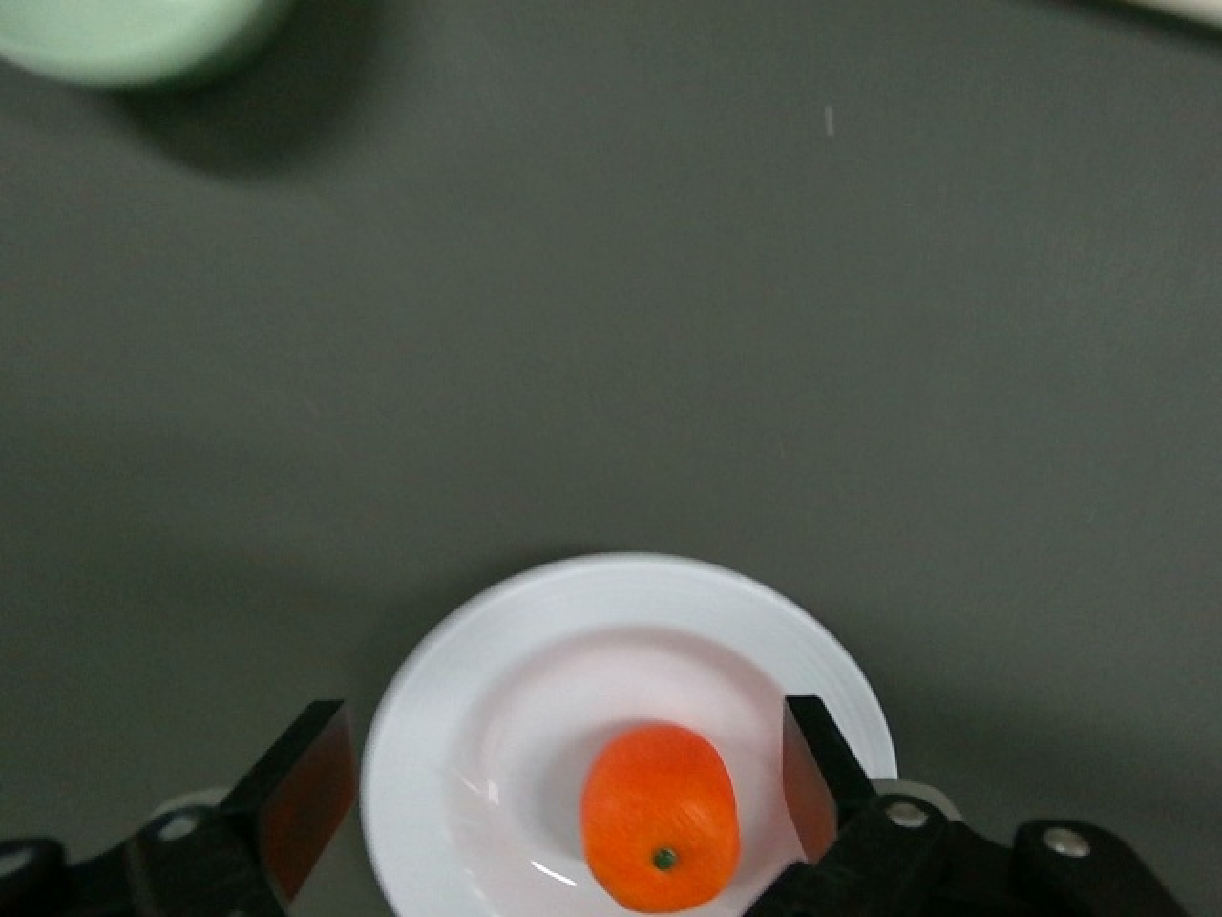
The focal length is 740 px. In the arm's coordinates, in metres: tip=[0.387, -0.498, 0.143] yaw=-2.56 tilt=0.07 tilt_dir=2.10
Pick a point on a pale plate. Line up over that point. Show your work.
Pale plate: pixel (478, 725)
Going straight down, the gripper lands at: (591, 575)
Error right in the picture ≈ -0.051 m
Error up in the picture ≈ -0.070 m
Picture right, in the arm's axes = (cos(yaw), sin(yaw)) = (cos(-2.56), sin(-2.56)) = (-0.836, -0.549)
Picture up, in the arm's axes = (-sin(yaw), cos(yaw)) = (0.549, -0.836)
Move = error right · picture right + error up · picture up = -0.051 · (-0.836, -0.549) + (-0.070) · (0.549, -0.836) = (0.004, 0.087) m
New position = tip + move = (0.387, -0.498) + (0.004, 0.087) = (0.391, -0.411) m
Distance to move = √(0.004² + 0.087²) = 0.087 m
Lined up before the move (within 0.02 m)? 0.087 ≥ 0.02, so no
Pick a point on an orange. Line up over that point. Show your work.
Orange: pixel (663, 818)
Going straight down, the gripper lands at: (591, 575)
Error right in the picture ≈ 0.026 m
Error up in the picture ≈ -0.088 m
Picture right, in the arm's axes = (cos(yaw), sin(yaw)) = (cos(-2.56), sin(-2.56)) = (-0.836, -0.549)
Picture up, in the arm's axes = (-sin(yaw), cos(yaw)) = (0.549, -0.836)
Move = error right · picture right + error up · picture up = 0.026 · (-0.836, -0.549) + (-0.088) · (0.549, -0.836) = (-0.070, 0.059) m
New position = tip + move = (0.387, -0.498) + (-0.070, 0.059) = (0.317, -0.439) m
Distance to move = √((-0.070)² + 0.059²) = 0.092 m
Lined up before the move (within 0.02 m)? 0.092 ≥ 0.02, so no
